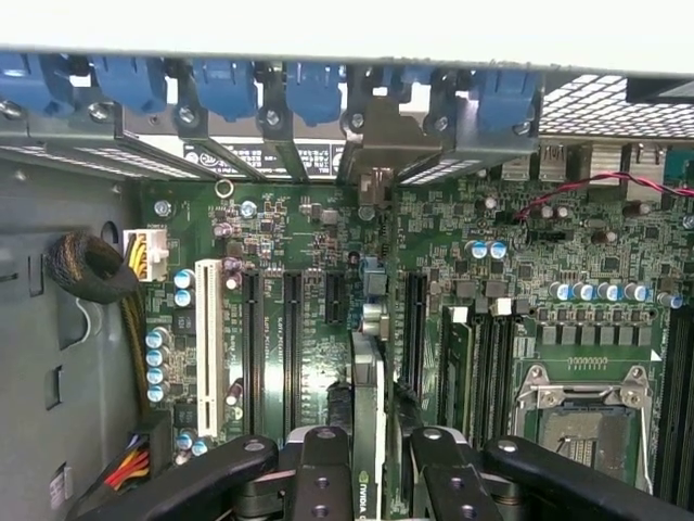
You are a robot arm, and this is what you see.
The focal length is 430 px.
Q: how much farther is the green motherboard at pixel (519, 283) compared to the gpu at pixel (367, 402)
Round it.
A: 3 inches
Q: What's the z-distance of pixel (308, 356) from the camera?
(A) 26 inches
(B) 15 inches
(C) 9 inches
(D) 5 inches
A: C
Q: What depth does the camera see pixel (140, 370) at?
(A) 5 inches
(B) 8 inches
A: B
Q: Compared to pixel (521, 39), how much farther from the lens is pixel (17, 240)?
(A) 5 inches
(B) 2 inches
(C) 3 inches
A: C
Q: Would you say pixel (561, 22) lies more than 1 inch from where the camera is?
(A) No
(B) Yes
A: B
